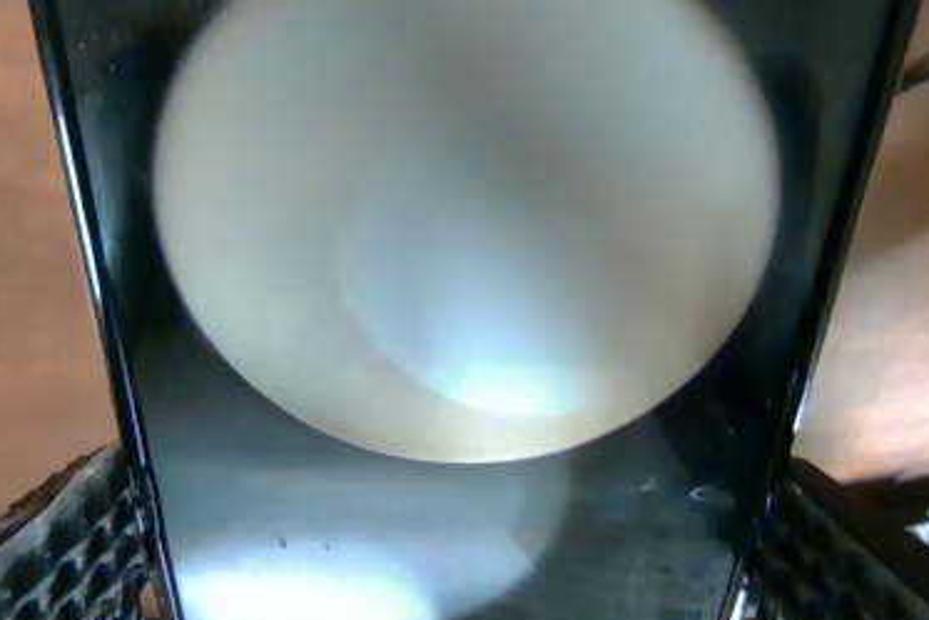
<question>Distance and direction, both horizontal and vertical, from the gripper's aim to the phone at pixel [466, 210]? Use cm. A rough figure will do. Use a full sentence.</question>
<answer>The planar move that aligns the end effector with the phone at pixel [466, 210] is 0 centimetres right and 4 centimetres up.</answer>
